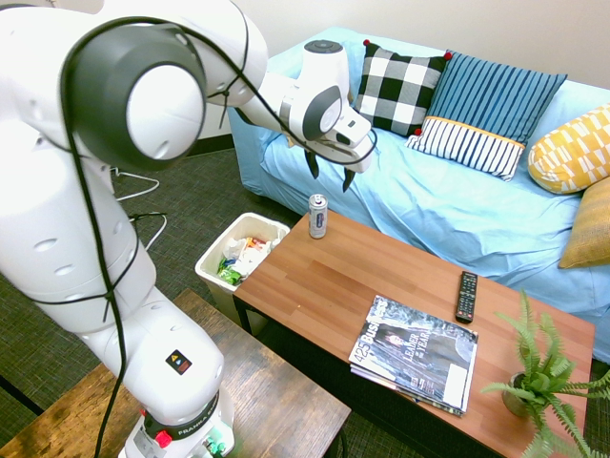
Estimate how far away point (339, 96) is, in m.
0.650
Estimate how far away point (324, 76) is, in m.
0.632
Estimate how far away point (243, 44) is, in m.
0.414
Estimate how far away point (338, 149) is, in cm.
79.2
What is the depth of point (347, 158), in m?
0.792
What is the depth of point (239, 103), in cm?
45.3
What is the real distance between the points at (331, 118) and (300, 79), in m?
0.082
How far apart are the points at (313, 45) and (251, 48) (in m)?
0.266
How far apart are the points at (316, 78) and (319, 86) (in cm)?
1.3
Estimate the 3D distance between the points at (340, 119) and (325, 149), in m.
0.097
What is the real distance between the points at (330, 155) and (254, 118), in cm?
20.9
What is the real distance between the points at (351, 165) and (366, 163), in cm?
3.4
